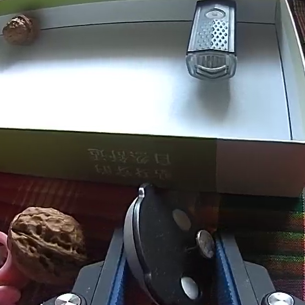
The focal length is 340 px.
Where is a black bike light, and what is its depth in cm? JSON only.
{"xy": [212, 40], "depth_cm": 17.8}
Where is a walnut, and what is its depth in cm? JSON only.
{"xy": [19, 29], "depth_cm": 22.8}
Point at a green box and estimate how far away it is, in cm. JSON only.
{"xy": [61, 157], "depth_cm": 14.0}
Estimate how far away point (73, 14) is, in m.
0.24
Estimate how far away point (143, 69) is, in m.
0.20
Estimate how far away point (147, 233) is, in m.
0.10
